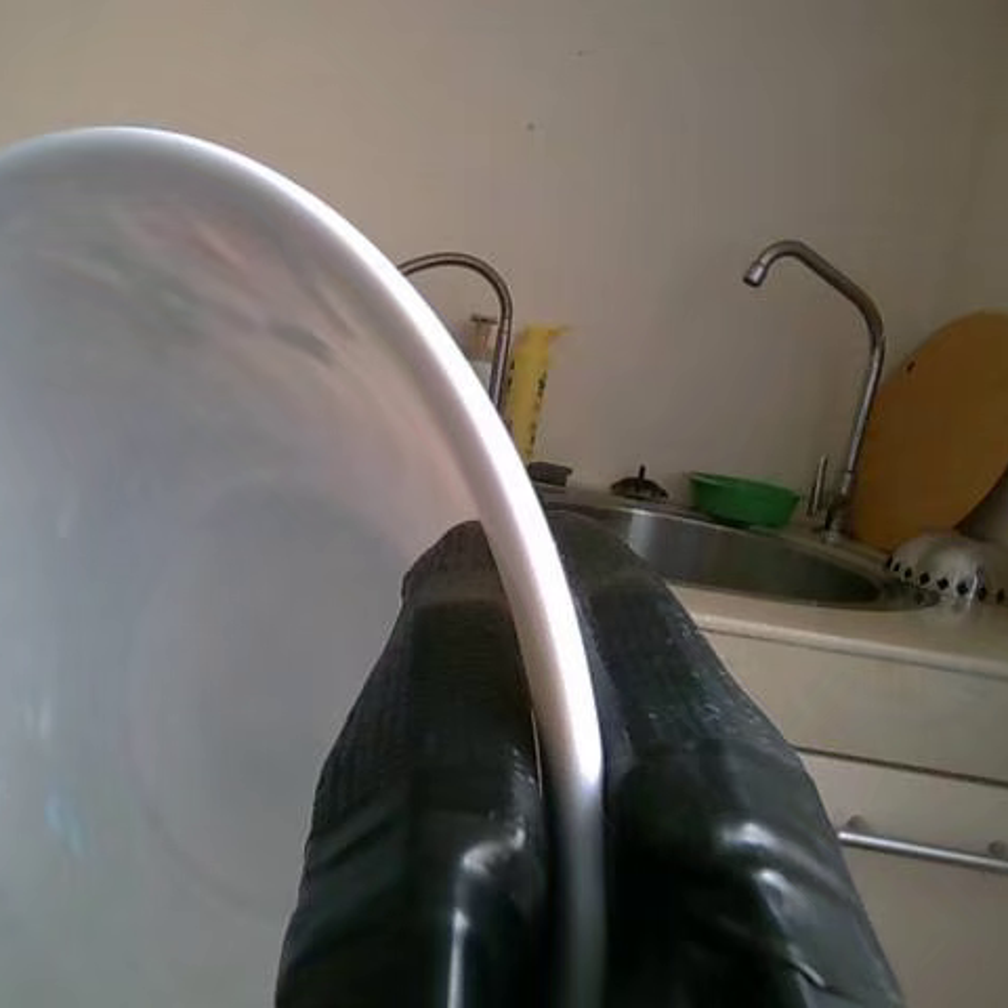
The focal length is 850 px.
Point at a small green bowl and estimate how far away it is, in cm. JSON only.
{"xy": [744, 498], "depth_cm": 100.5}
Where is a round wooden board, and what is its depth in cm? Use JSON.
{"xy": [954, 431], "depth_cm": 90.8}
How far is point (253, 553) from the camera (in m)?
0.128
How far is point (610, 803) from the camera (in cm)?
5.8
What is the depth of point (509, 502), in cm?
6.3
